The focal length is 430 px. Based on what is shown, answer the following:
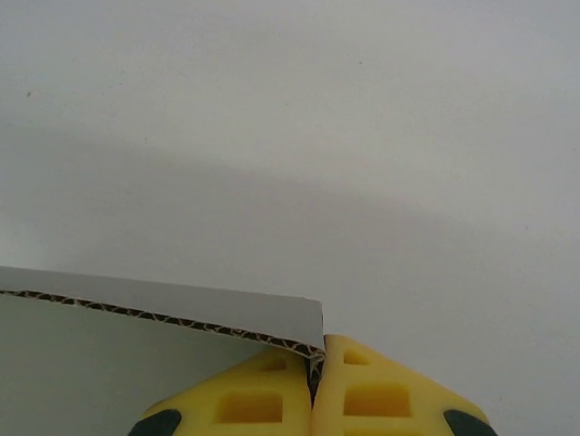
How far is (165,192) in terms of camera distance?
23.9cm

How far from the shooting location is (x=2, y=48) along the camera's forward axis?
0.288 m

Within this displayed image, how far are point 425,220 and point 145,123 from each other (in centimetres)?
17.5

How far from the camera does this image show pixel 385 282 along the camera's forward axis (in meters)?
0.216

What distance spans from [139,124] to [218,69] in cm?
6.2

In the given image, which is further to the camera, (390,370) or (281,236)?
(281,236)

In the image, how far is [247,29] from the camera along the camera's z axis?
0.289 m

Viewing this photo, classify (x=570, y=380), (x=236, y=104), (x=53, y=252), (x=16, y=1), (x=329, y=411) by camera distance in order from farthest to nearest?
(x=16, y=1), (x=236, y=104), (x=53, y=252), (x=570, y=380), (x=329, y=411)

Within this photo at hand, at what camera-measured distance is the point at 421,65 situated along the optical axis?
0.899ft

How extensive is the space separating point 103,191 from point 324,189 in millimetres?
124

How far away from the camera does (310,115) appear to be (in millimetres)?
259

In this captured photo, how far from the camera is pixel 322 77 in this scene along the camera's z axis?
0.889 feet

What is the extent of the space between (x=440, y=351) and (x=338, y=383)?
0.148 meters

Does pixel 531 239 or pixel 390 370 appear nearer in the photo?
pixel 390 370

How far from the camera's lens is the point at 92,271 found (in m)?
0.222

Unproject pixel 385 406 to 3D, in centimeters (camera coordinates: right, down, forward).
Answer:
(1.6, 3.2, 7.3)

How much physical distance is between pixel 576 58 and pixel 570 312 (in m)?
0.179

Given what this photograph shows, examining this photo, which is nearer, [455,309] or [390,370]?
[390,370]

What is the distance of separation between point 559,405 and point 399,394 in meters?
0.170

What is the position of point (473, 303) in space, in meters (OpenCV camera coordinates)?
(0.093, 0.043, 0.211)

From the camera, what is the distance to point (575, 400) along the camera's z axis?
191 mm

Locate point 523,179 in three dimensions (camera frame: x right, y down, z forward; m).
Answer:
(0.135, -0.022, 0.238)

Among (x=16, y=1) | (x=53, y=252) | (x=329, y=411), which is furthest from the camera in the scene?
(x=16, y=1)
